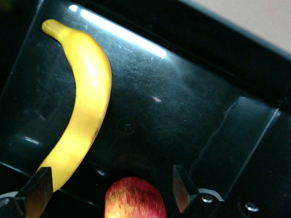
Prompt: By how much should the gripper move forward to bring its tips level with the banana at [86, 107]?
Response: 40 millimetres

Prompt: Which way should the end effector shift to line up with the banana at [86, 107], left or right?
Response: left

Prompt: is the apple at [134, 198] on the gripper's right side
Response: yes

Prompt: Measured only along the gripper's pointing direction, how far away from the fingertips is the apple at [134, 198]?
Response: 30 millimetres

